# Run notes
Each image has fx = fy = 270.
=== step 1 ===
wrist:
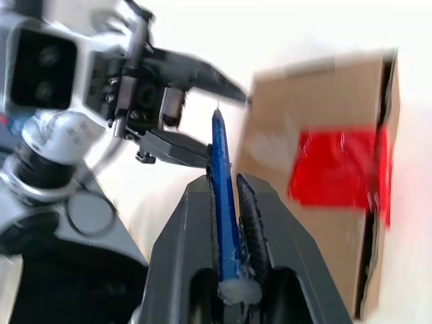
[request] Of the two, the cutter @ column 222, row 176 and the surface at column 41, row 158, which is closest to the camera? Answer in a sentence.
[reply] The nearer one is the cutter @ column 222, row 176.
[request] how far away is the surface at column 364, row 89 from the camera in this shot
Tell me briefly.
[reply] Estimated at 16.6 cm.
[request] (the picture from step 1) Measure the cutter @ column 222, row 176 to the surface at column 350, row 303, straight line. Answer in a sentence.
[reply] It comes to 11.0 cm.
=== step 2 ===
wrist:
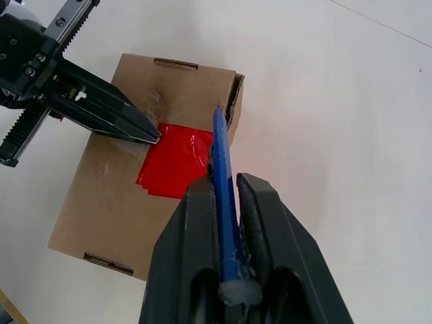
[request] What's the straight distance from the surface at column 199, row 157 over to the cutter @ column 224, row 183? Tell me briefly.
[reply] Estimated: 7.6 cm.
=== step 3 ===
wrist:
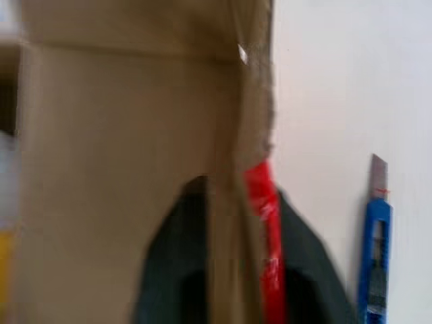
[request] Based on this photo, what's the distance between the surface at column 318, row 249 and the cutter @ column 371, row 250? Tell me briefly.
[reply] Roughly 13.2 cm.
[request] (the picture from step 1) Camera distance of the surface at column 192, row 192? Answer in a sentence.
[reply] The depth is 7.6 cm.
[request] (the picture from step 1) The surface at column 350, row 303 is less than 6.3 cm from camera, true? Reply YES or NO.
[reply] NO
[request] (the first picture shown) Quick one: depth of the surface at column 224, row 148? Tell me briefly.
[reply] Depth: 10.2 cm.
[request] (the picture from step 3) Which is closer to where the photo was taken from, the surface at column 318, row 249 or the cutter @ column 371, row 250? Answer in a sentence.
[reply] The surface at column 318, row 249 is nearer.
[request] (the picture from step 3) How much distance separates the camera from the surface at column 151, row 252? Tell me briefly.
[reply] Approximately 6.5 cm.
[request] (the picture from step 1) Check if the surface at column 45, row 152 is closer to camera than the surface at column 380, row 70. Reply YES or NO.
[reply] NO
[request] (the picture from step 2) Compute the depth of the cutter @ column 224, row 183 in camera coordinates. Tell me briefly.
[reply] Somewhere near 8.5 cm.
